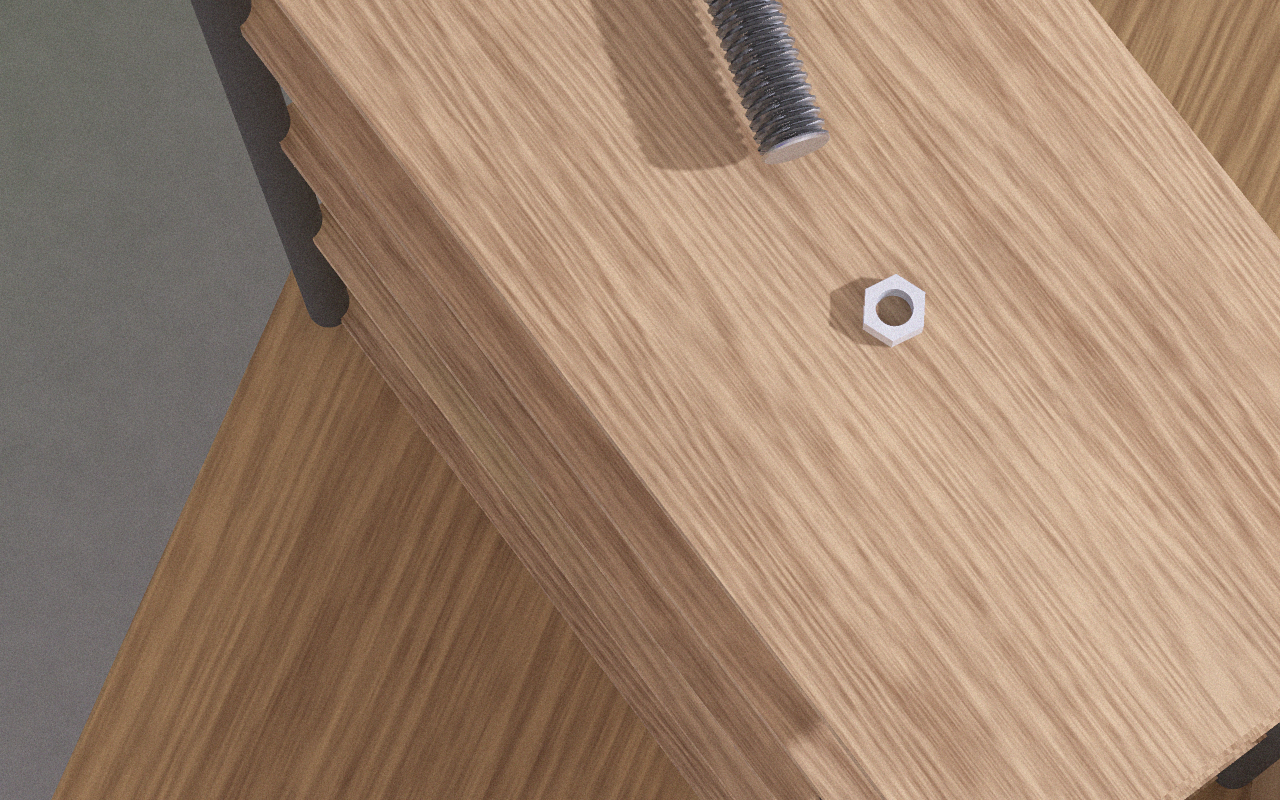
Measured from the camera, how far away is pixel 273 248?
2598 millimetres

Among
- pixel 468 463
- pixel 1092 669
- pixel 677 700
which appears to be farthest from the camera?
pixel 468 463

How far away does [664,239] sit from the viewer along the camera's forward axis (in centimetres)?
117.2

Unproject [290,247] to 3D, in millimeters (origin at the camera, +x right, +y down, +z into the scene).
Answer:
(-131, -57, 1621)

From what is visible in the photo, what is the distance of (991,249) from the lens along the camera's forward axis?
1.171 meters

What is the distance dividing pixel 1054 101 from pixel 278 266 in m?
1.455

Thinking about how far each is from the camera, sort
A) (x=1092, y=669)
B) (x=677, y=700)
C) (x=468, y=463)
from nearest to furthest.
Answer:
1. (x=1092, y=669)
2. (x=677, y=700)
3. (x=468, y=463)

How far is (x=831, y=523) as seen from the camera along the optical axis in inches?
45.56

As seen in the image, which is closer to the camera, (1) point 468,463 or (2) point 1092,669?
(2) point 1092,669

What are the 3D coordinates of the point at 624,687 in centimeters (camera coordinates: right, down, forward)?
(-0.6, 11.4, 172.0)

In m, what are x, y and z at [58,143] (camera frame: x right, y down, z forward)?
(-0.351, -0.155, 2.611)

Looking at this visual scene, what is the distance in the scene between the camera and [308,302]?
5.638 feet

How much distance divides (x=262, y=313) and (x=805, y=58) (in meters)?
1.435

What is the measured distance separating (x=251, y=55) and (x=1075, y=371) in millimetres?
328

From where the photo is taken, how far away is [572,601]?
67.96 inches

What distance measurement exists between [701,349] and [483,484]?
1.891 feet

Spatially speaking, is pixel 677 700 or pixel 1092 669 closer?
pixel 1092 669

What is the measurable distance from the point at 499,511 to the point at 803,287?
577 mm

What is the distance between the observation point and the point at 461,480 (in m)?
1.740

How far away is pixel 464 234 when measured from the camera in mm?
1173

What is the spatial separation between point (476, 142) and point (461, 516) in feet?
1.895

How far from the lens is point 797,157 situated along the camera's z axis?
3.806 feet
